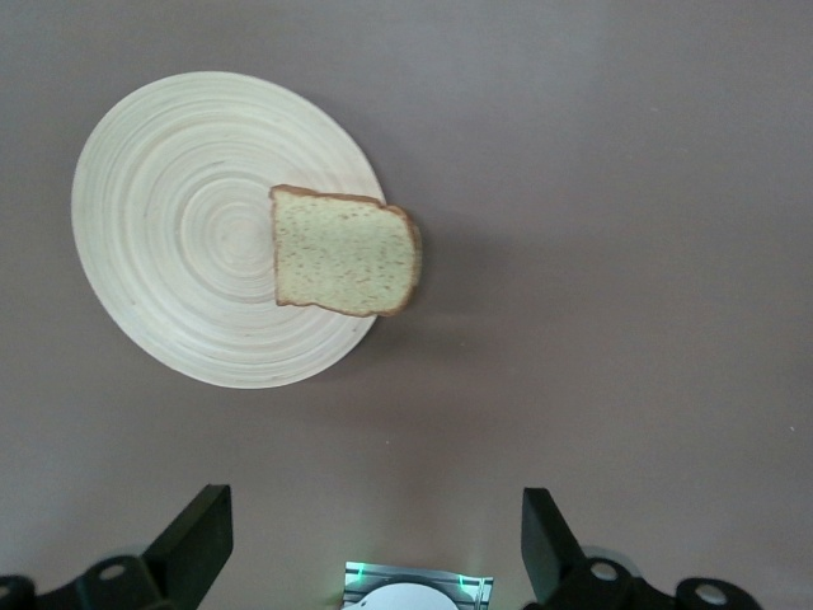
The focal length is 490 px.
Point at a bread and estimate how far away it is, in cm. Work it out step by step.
Pixel: (346, 248)
Edges: (333, 310), (350, 196)
Size in the image = sqrt((350 - 333)^2 + (310 - 196)^2) = 115 px
Real size ≈ 10.9 cm
Distance = focal length * real size / size in the image = 490 * 10.9 / 115 = 46.4 cm
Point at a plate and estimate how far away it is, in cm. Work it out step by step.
Pixel: (179, 165)
Edges: (214, 383), (236, 74)
Size in the image = sqrt((236 - 214)^2 + (383 - 74)^2) = 310 px
Real size ≈ 30.7 cm
Distance = focal length * real size / size in the image = 490 * 30.7 / 310 = 48.5 cm
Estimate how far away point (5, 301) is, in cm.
53.2
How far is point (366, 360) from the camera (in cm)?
54.1
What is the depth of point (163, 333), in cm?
51.1
